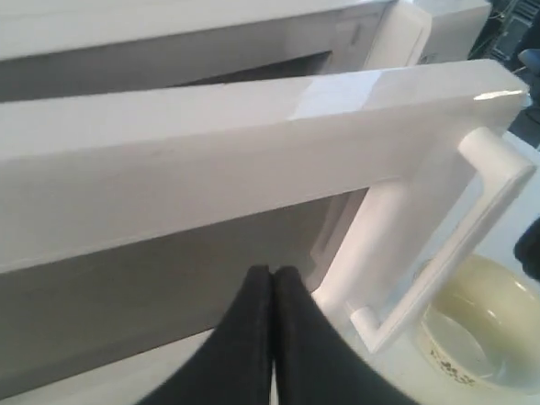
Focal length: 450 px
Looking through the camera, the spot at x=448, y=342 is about 402 millimeters away.
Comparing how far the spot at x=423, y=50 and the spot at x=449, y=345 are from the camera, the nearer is the spot at x=423, y=50.
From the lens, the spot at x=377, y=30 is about 263 millimeters away.
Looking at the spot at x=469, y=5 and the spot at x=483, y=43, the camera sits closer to the spot at x=469, y=5.
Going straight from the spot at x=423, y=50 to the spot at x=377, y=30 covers 30 millimeters.
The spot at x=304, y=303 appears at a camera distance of 97 millimeters.
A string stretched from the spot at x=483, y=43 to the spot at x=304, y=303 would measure 2249 millimeters.
